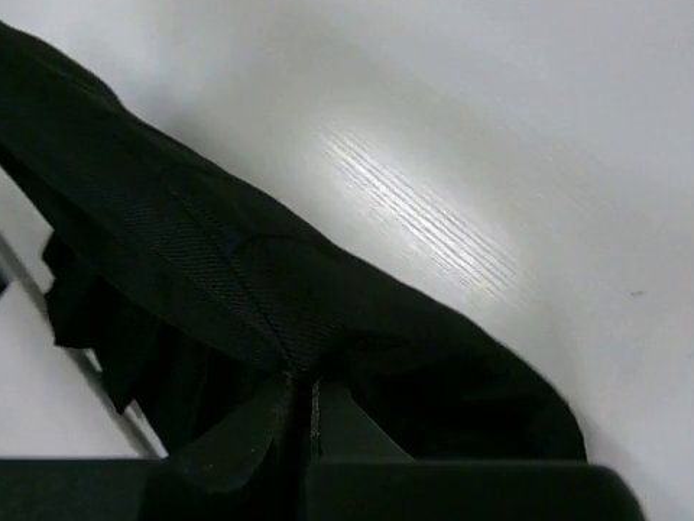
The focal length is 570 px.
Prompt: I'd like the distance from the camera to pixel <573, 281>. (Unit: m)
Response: Looks like 0.375m.

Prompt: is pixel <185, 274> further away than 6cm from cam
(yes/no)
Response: yes

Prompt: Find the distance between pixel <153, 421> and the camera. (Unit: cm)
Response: The depth is 45.7cm.

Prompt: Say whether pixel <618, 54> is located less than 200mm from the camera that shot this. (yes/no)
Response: no

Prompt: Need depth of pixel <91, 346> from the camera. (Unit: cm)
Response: I'd say 49.7cm.

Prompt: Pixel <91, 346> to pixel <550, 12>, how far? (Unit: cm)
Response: About 45.8cm apart.

